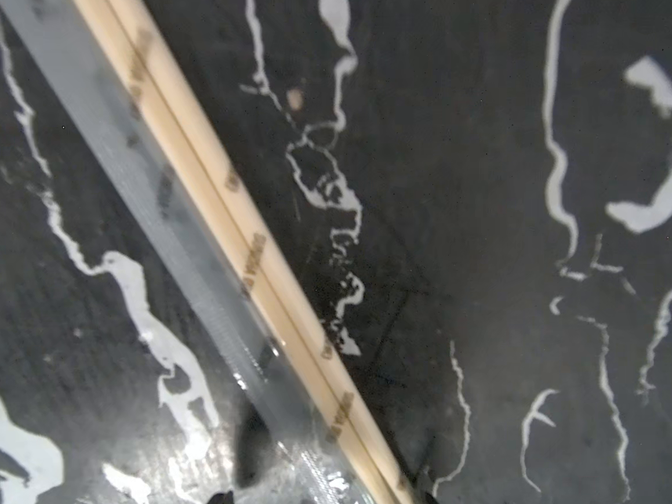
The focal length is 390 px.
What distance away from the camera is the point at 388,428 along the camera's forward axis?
0.093 meters

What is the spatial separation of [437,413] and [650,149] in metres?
0.067

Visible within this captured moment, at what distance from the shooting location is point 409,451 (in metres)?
0.094

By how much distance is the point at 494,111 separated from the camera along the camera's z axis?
7.8cm

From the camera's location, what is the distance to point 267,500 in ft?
0.322

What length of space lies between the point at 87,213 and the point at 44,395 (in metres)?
0.047

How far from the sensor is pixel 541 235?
0.082 meters

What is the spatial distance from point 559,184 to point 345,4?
0.052 metres

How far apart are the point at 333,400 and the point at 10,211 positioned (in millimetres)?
79

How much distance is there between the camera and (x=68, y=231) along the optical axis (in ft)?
0.272

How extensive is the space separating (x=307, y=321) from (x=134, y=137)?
0.048 m

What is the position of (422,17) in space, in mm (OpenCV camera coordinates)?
(15, -39, 74)

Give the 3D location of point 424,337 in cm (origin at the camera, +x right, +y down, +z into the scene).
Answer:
(2.0, 1.9, 8.8)

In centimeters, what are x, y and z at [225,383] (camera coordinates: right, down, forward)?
(-2.7, 3.0, 9.1)

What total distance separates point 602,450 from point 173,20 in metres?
0.129

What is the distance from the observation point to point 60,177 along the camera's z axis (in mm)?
81

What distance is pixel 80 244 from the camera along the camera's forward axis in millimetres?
84

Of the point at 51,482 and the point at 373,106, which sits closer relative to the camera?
the point at 373,106

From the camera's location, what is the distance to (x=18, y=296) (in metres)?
0.086
